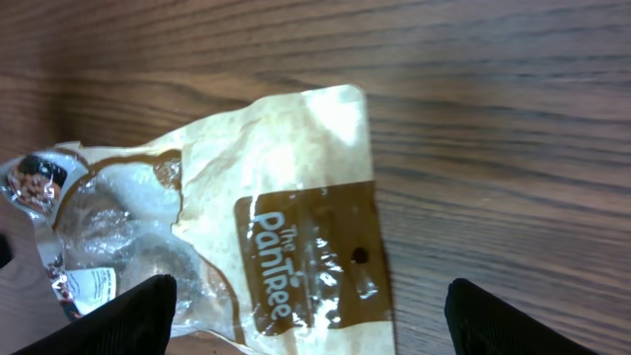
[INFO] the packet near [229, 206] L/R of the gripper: left
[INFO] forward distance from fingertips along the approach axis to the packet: 68 mm
